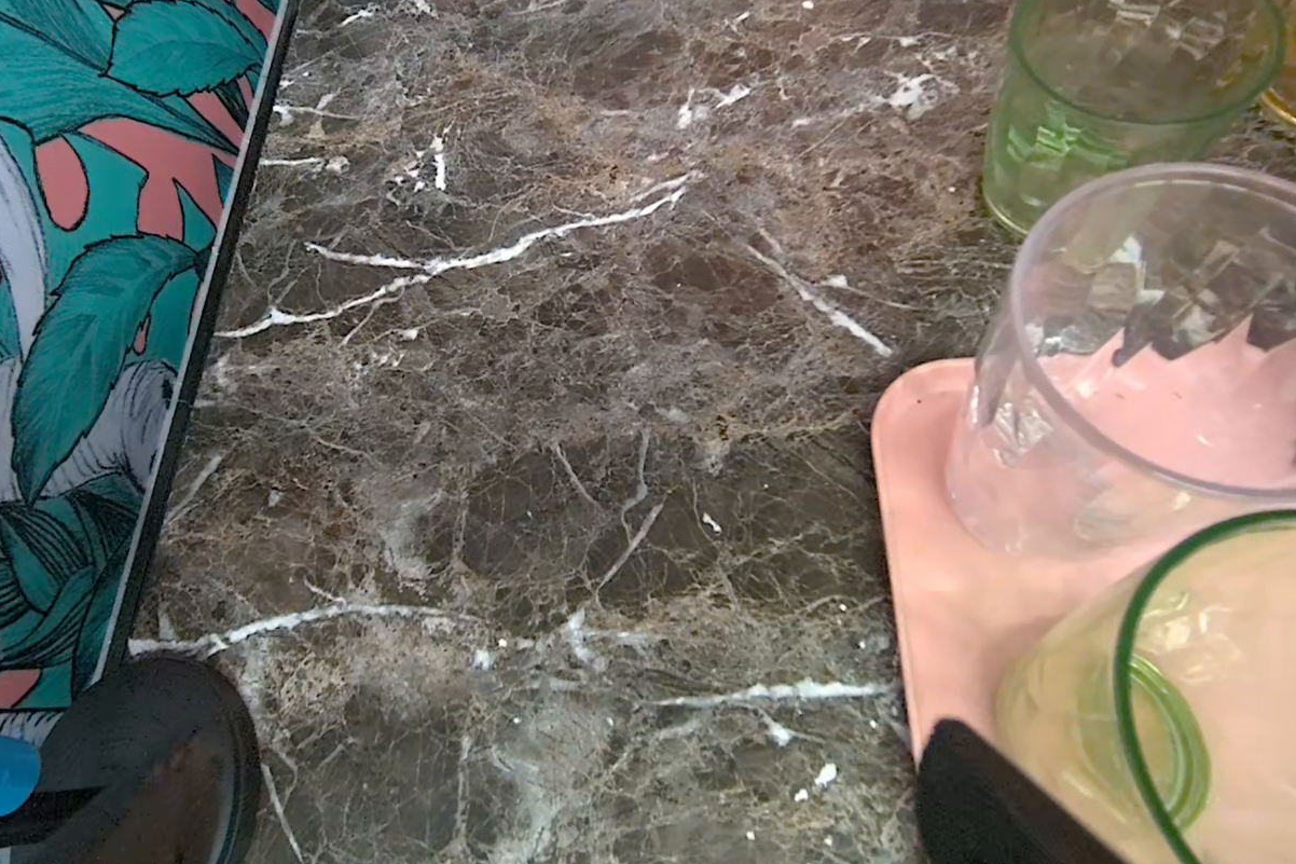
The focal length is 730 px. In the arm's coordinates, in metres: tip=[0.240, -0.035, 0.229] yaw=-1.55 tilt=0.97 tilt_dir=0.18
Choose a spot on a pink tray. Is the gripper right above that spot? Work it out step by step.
Pink tray: pixel (974, 603)
Where the gripper would land: (678, 759)
Error right in the image ≈ 0.118 m
Error up in the image ≈ 0.049 m
Image right, in the arm's axes = (cos(yaw), sin(yaw)) = (cos(-1.55), sin(-1.55)) = (0.021, -1.000)
Image up, in the arm's axes = (-sin(yaw), cos(yaw)) = (1.000, 0.021)
Move = error right × image right + error up × image up = 0.118 × (0.021, -1.000) + 0.049 × (1.000, 0.021) = (0.051, -0.117) m
Goal = tip + move = (0.240, -0.035) + (0.051, -0.117) = (0.291, -0.152) m
Distance to move = √(0.051² + (-0.117)²) = 0.128 m
Lined up (within 0.02 m)? 0.128 ≥ 0.02, so no
